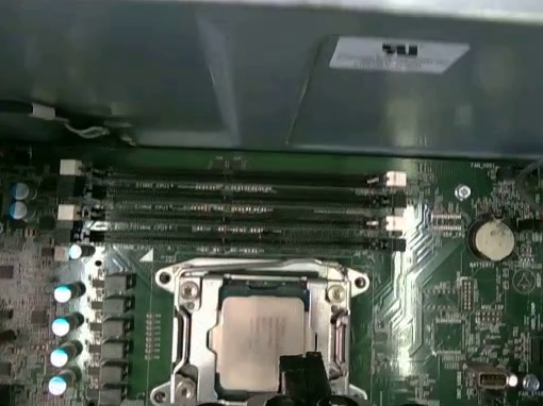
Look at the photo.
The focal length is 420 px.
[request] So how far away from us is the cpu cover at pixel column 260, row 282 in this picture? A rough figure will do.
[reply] Around 200mm.
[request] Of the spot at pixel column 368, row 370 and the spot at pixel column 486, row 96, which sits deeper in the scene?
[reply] That would be the spot at pixel column 368, row 370.
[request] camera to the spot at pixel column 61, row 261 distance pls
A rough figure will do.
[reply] I'd estimate 201mm.
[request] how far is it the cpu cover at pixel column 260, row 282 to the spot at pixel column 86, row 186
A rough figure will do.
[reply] Around 91mm, point to point.
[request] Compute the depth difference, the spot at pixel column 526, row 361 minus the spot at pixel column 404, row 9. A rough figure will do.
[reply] The gap is 146mm.
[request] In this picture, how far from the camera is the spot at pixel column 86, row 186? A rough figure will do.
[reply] 192mm, roughly.
